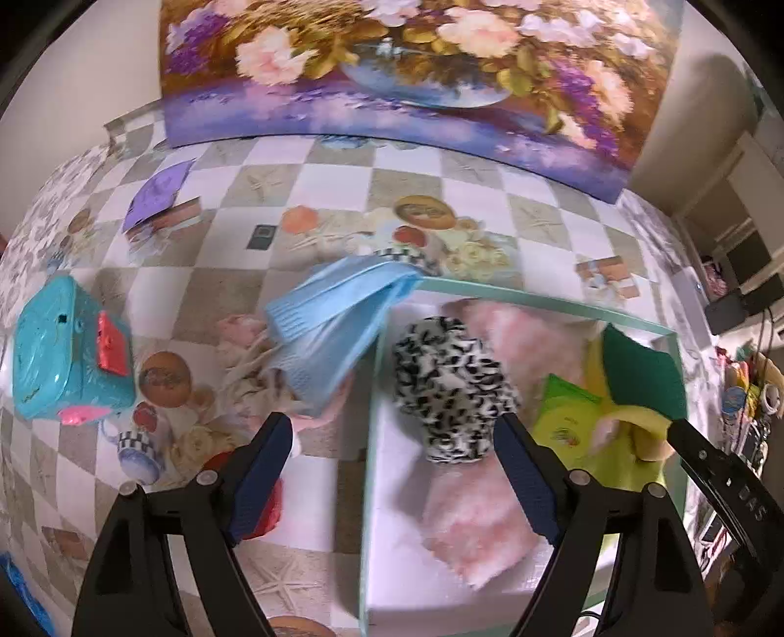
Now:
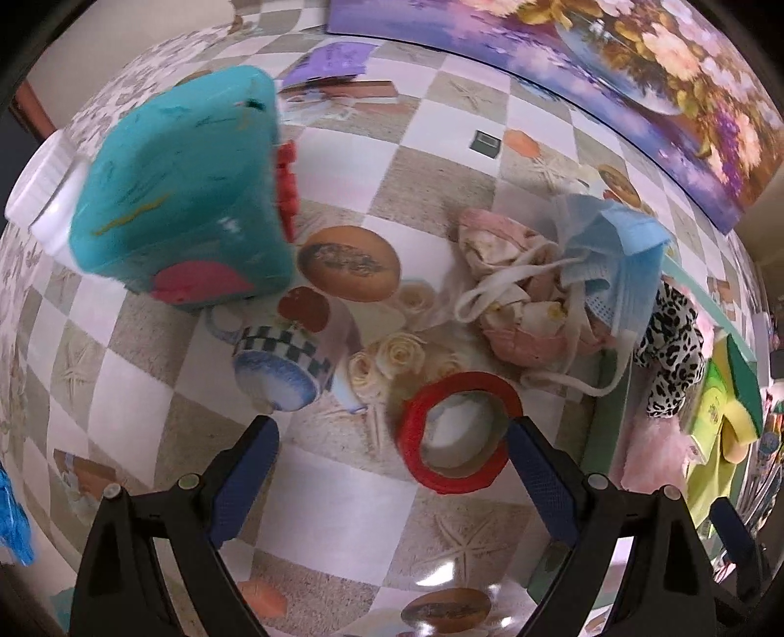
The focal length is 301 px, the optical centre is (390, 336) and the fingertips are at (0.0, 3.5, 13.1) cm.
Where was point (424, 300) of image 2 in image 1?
[207, 399]
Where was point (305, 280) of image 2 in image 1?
[143, 397]
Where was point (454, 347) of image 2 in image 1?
[230, 431]
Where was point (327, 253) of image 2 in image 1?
[151, 375]
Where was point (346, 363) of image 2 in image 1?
[170, 451]
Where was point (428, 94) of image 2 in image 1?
[223, 201]
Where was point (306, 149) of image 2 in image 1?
[138, 290]
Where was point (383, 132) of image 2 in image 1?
[184, 257]
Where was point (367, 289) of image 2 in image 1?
[174, 398]
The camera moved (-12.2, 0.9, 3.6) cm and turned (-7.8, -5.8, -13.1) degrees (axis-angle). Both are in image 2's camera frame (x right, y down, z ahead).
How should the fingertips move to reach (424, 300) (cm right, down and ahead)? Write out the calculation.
Same point in image 1: (207, 399)
Lens distortion: too large to triangulate
Depth by eye ≈ 14.5 cm
Right of the camera = (x - centre x) × depth / focal length = (424 - 390) × 14.5 / 301 = 1.6 cm
Down from the camera = (y - centre y) × depth / focal length = (300 - 336) × 14.5 / 301 = -1.7 cm
From the fingertips = (right, down, depth) - fingertips = (1.6, -1.7, 14.5) - (0.0, 3.5, 13.1) = (1.6, -5.2, 1.4) cm
Would the fingertips close on that exact spot? no
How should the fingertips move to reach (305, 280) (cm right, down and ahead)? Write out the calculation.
Same point in image 1: (143, 397)
Lens distortion: too large to triangulate
Depth by eye ≈ 14.3 cm
Right of the camera ≈ -4.2 cm
Down from the camera ≈ -2.8 cm
From the fingertips = (right, down, depth) - fingertips = (-4.2, -2.8, 14.3) - (0.0, 3.5, 13.1) = (-4.2, -6.3, 1.2) cm
Would the fingertips close on that exact spot? no
